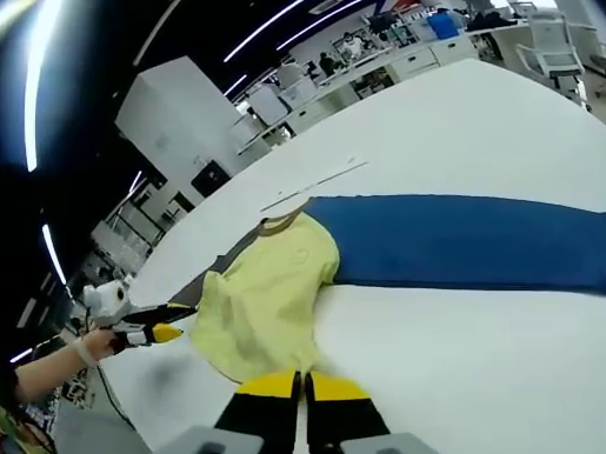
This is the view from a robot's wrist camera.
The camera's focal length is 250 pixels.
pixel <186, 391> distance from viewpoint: 27.4 centimeters
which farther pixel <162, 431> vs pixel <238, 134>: Pixel <238, 134>
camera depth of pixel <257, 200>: 70.4 centimeters
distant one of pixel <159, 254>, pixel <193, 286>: Pixel <159, 254>
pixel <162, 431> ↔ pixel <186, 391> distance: 8.7 centimeters
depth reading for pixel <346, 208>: 36.8 centimeters
